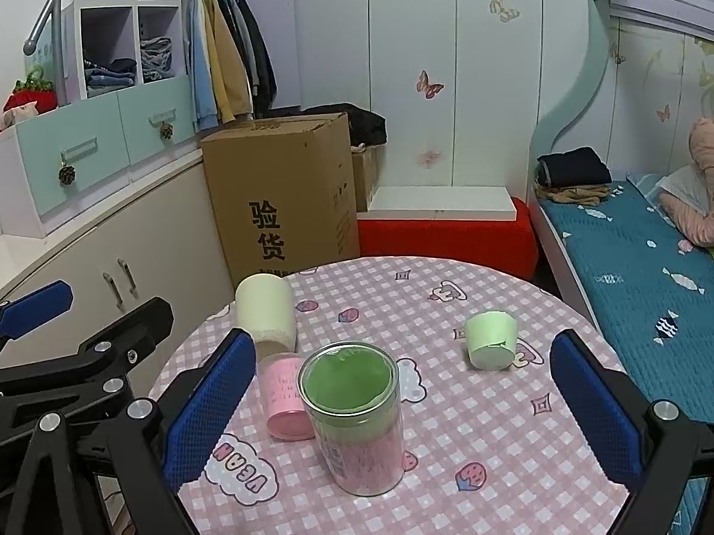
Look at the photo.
Width-wise, the small green cup at [489, 347] comes in at 0.055 m.
